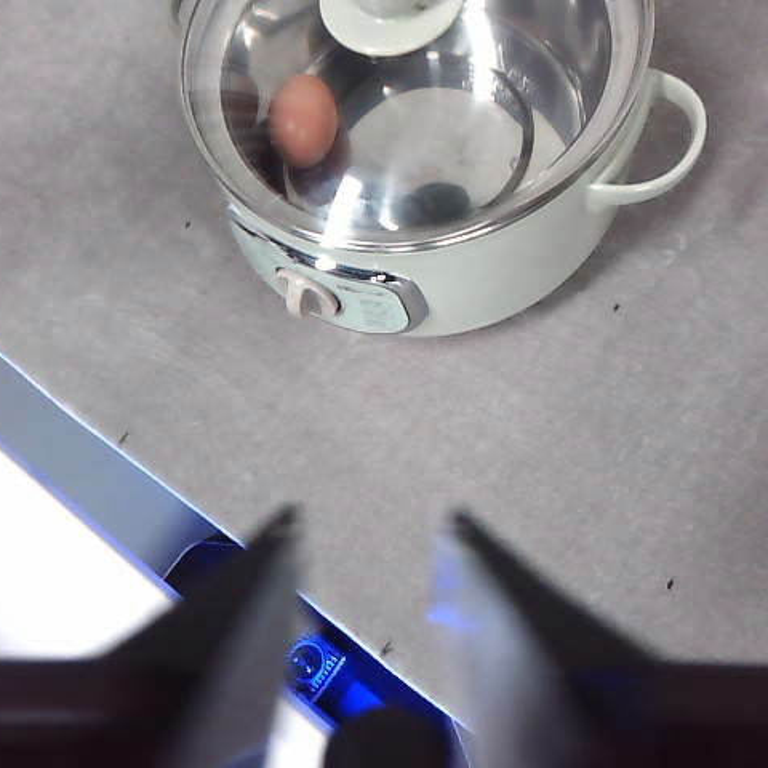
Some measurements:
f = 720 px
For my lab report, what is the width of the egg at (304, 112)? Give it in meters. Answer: 0.045 meters.
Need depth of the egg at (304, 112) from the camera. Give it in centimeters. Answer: 44.9 centimeters.
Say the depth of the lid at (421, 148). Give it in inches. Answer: 18.6 inches.
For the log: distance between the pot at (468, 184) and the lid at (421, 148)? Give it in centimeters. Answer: 4.4 centimeters.
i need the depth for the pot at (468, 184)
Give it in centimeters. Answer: 45.4 centimeters.
